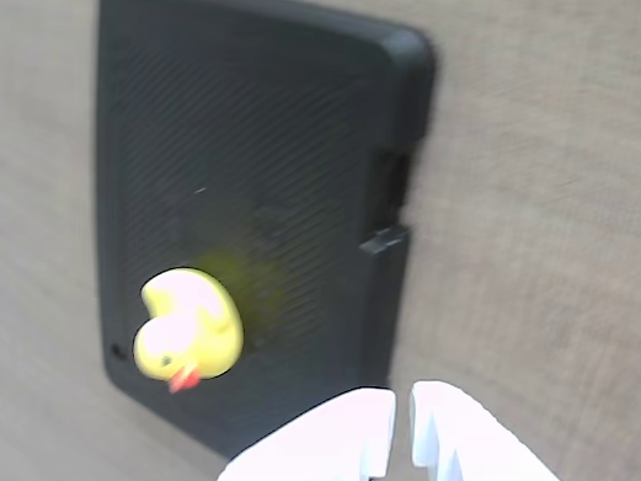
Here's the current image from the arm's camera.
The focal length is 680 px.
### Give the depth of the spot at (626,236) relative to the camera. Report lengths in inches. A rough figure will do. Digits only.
6

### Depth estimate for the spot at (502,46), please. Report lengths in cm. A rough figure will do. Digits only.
16

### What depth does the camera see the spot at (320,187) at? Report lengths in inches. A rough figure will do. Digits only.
7

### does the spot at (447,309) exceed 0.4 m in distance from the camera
No.

